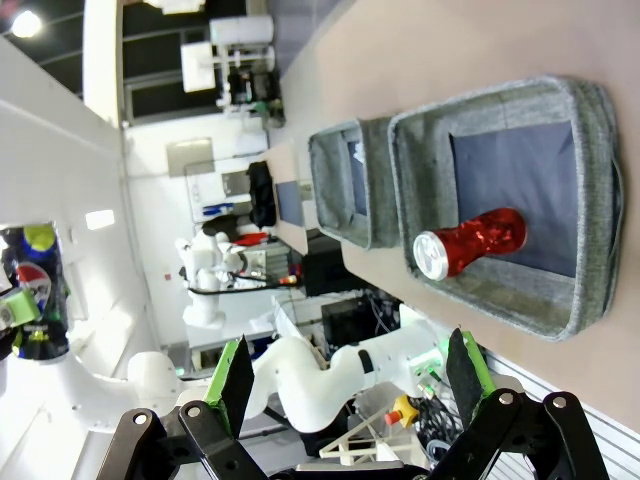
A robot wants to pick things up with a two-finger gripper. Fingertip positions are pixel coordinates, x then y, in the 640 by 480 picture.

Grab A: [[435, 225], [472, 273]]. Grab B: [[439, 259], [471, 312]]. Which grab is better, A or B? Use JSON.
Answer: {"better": "A", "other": "finger_hits_object"}

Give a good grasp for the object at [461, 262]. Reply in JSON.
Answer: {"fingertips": [[445, 216], [460, 284]]}

